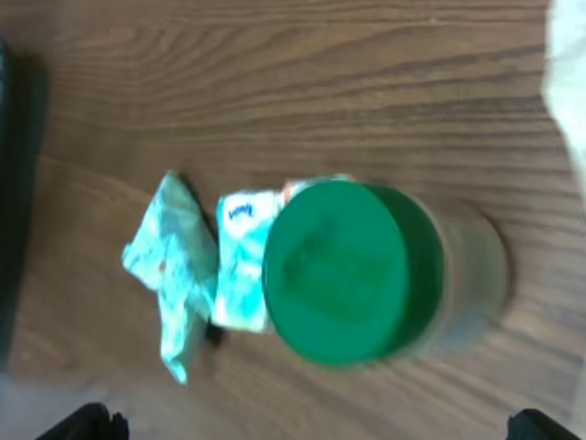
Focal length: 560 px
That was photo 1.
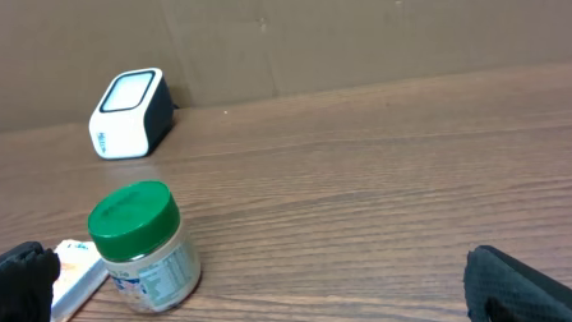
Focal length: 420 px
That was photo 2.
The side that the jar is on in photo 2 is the left.
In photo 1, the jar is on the right.
